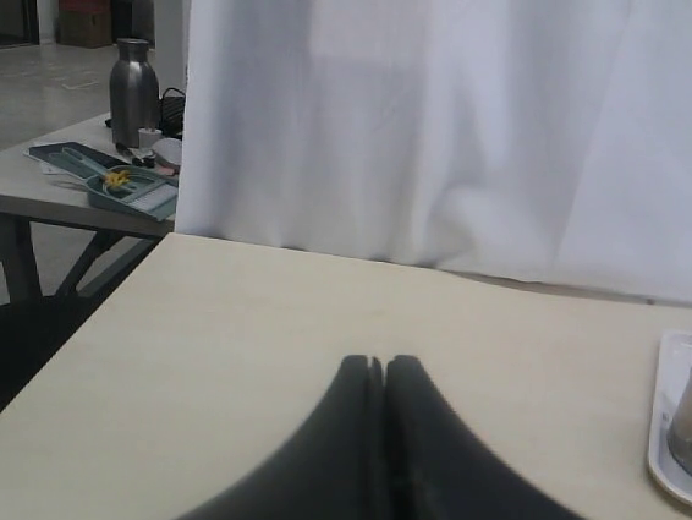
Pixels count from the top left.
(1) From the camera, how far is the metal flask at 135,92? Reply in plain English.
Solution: The metal flask at 135,92 appears at a camera distance of 38.5 in.
